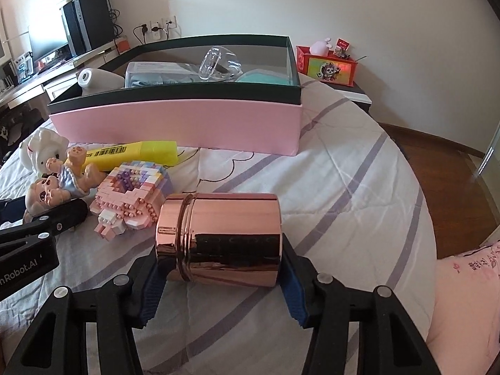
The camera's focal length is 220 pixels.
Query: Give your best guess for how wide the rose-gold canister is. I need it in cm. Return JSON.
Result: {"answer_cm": 5.4}
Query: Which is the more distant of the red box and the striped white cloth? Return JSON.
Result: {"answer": "red box"}
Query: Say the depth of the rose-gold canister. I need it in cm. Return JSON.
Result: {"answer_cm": 8.7}
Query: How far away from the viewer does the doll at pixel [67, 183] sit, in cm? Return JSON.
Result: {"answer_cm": 13.2}
